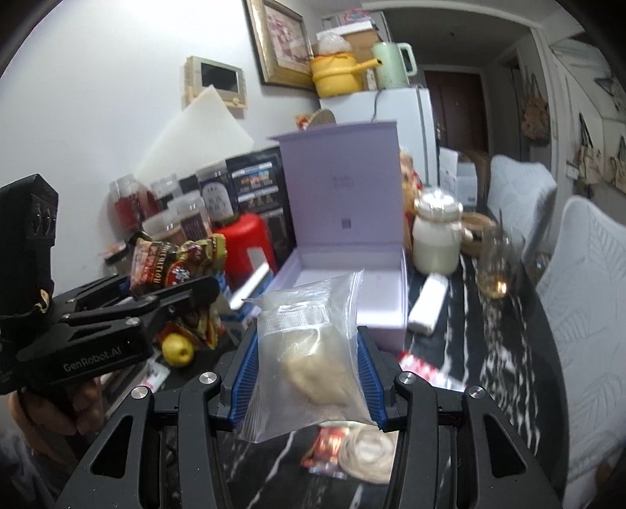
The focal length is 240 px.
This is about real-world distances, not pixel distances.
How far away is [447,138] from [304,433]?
402.2 cm

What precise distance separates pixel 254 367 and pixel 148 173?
0.497 m

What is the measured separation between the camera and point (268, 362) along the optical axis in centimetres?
10.3

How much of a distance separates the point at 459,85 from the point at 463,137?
0.850 meters

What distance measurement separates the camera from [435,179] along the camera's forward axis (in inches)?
36.22

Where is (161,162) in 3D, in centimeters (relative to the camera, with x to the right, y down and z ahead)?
(-32.1, -23.0, 42.2)

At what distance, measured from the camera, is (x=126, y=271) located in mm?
367

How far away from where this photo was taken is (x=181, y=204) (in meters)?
0.327

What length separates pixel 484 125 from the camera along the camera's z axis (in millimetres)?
2412

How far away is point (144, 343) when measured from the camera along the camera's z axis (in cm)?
8.8

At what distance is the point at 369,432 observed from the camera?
7.90 inches

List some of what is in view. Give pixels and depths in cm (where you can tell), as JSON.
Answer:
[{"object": "open lilac box", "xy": [382, 292], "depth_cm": 42.0}, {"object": "clear zip pouch", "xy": [313, 352]}]

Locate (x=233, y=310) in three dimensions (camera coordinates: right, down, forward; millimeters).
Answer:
(-104, 61, 322)

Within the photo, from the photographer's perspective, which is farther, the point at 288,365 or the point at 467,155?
the point at 467,155

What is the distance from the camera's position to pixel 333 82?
2.724ft

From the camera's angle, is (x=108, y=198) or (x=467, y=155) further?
(x=467, y=155)

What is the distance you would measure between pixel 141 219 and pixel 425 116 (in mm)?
1077

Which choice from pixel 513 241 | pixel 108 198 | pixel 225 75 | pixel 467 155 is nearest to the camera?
pixel 513 241
